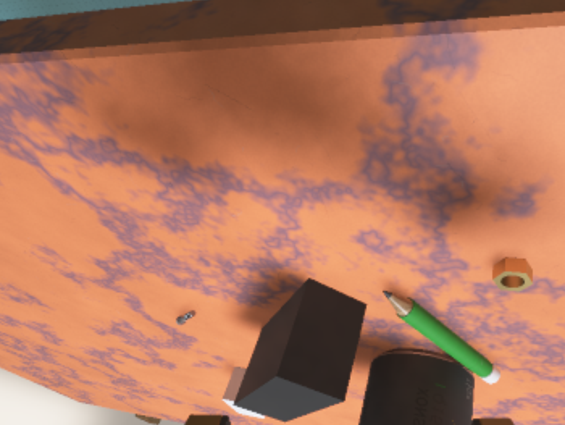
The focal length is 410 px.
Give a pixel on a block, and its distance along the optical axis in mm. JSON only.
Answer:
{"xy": [304, 354], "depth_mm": 175}

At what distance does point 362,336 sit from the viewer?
0.230m

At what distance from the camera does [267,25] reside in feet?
0.393

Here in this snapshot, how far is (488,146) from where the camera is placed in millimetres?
111

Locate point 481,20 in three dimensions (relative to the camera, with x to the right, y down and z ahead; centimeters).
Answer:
(4.6, -4.3, 9.2)

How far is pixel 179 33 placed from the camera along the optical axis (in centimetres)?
13.2

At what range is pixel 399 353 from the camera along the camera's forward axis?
220 millimetres

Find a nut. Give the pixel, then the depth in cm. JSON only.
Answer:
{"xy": [512, 267], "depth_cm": 13.6}

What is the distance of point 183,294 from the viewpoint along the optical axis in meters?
0.259

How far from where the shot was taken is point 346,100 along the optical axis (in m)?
0.119

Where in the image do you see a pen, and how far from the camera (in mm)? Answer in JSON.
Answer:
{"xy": [443, 336], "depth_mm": 183}

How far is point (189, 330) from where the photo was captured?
1.008 feet
